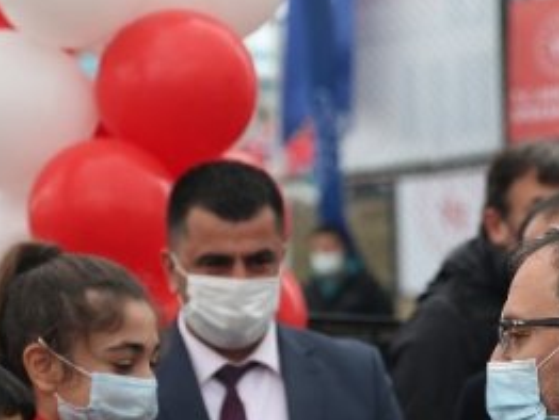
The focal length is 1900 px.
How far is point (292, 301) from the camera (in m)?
5.629
